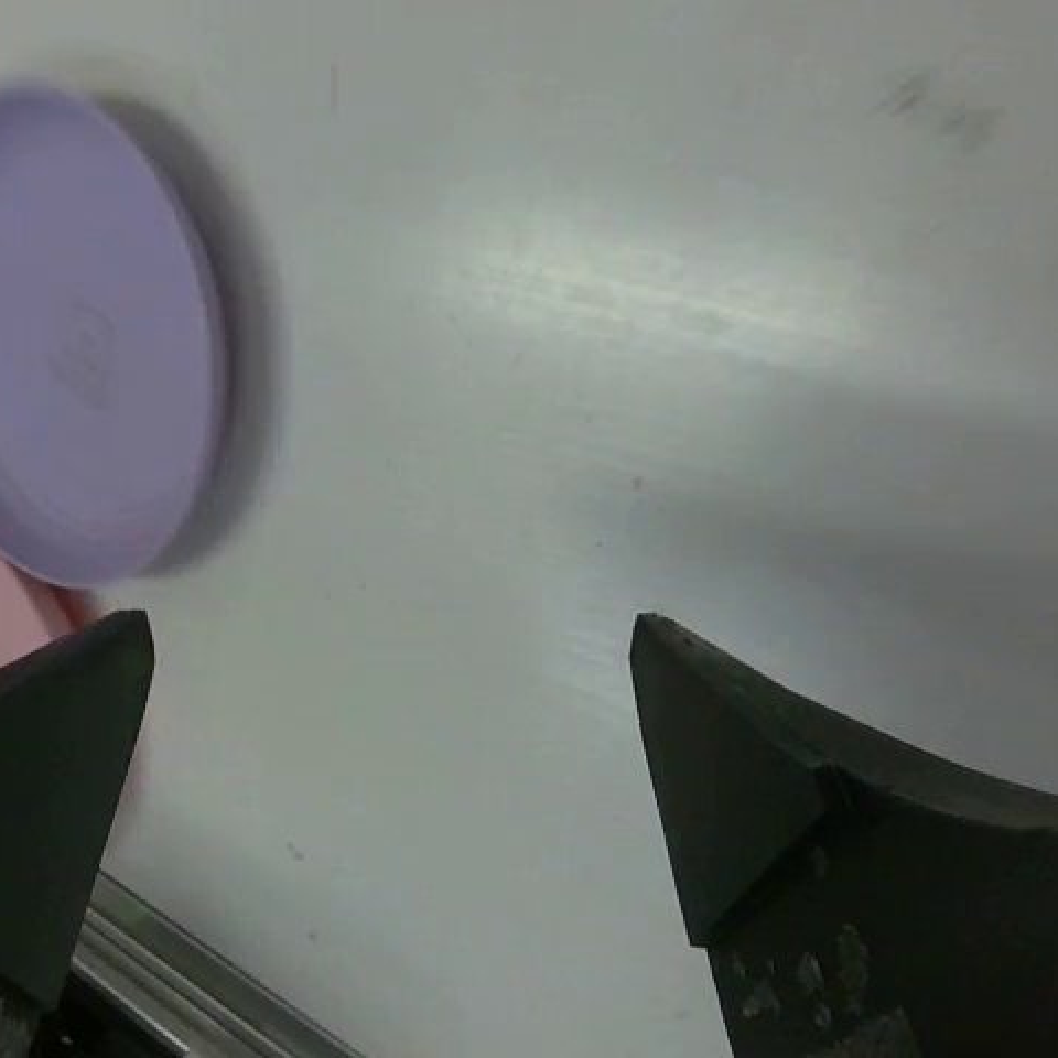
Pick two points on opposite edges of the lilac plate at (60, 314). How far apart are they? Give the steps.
Actual size ≈ 19.8 cm
Edges: (30, 88), (94, 582)
Size in pixels = √((94 - 30)² + (582 - 88)²) = 498 px
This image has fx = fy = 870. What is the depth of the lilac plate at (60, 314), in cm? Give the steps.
Depth = focal length · actual size / size in pixels = 870 · 19.8 / 498 = 34.6 cm
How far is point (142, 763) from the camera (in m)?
0.406
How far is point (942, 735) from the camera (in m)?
0.223
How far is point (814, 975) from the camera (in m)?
0.079
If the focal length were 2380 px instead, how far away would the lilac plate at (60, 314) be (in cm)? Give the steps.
Depth = focal length · actual size / size in pixels = 2380 · 19.8 / 498 = 94.6 cm
